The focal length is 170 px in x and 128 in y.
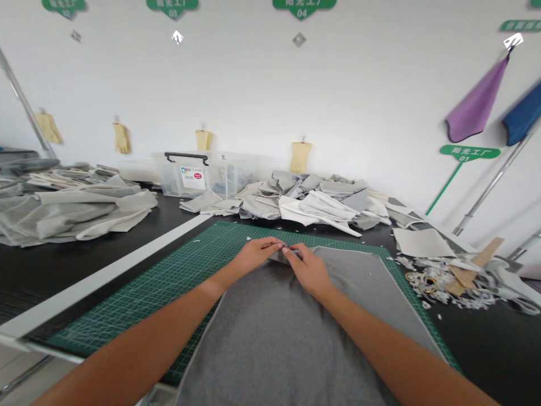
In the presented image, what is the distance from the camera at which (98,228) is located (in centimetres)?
56.3

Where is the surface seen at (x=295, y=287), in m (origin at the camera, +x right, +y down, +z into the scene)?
(0.058, 0.249, 0.384)

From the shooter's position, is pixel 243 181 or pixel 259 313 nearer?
pixel 259 313

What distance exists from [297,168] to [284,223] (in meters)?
0.692

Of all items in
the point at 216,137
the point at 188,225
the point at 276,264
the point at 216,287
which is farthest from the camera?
the point at 216,137

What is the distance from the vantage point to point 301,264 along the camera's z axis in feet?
1.216

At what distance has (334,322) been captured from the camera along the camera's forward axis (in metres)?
0.310

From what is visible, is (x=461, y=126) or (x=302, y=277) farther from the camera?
(x=461, y=126)

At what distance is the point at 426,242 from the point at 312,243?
1.358 ft

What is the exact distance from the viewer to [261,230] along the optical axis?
25.14 inches

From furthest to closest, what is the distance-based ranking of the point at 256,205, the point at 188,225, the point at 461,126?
the point at 461,126 > the point at 256,205 > the point at 188,225

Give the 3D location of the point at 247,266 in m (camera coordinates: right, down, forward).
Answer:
(-0.045, 0.174, 0.365)

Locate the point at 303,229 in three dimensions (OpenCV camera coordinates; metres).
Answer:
(0.140, 0.143, 0.695)

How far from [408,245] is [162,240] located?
80.5 centimetres

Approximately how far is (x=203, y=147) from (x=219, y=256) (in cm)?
126.8

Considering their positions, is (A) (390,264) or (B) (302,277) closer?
(B) (302,277)

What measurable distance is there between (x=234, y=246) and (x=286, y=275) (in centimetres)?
19.7

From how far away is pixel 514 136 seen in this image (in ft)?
2.696

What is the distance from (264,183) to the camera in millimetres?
974

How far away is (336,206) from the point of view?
0.725m

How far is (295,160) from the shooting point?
4.045 feet

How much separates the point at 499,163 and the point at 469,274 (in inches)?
46.63

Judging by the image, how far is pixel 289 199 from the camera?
75.1 cm
